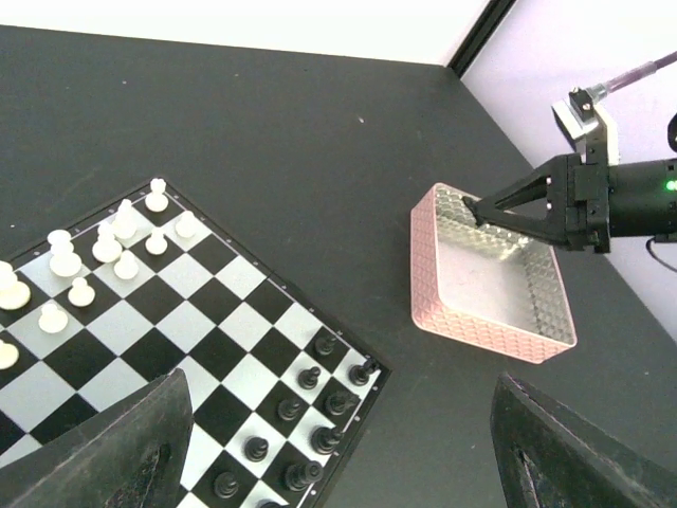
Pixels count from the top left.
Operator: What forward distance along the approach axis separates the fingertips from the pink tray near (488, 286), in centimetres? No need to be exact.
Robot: 36
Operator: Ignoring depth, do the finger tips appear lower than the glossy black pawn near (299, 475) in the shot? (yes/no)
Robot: No.
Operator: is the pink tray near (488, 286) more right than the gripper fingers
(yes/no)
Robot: Yes.
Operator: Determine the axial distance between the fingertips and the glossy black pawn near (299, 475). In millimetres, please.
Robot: 115
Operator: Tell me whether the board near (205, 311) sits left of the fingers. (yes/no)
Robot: Yes.
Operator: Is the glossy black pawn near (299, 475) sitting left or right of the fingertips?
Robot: left
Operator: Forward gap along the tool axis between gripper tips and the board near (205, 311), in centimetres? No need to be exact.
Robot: 20
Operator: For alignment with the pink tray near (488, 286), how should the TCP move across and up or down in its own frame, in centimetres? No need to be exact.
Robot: 17 to the right, then 18 down
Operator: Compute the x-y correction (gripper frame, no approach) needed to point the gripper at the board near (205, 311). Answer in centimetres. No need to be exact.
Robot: 11 to the left, then 11 down
